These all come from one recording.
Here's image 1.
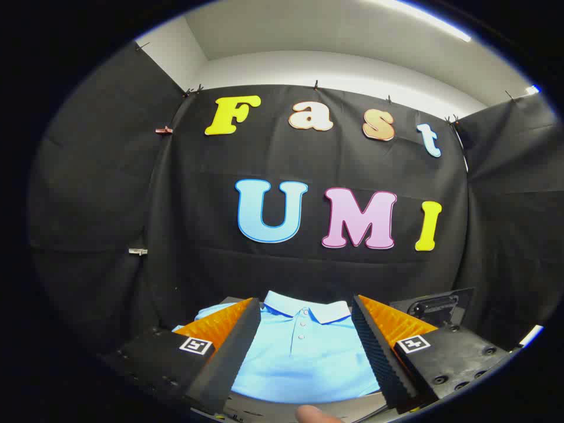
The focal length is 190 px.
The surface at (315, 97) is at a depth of 92cm.
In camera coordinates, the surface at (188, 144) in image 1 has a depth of 90cm.
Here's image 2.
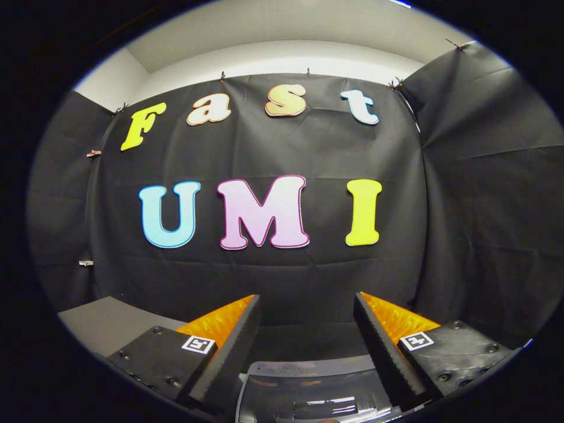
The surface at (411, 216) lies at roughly 75cm from the camera.
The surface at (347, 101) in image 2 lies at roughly 81cm from the camera.
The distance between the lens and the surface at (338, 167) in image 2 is 77cm.
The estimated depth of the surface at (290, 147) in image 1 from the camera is 88cm.
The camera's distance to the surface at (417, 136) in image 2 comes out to 77cm.
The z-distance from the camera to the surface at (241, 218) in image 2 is 74cm.
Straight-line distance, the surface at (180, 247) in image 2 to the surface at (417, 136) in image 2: 135cm.
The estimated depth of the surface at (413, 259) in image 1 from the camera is 81cm.
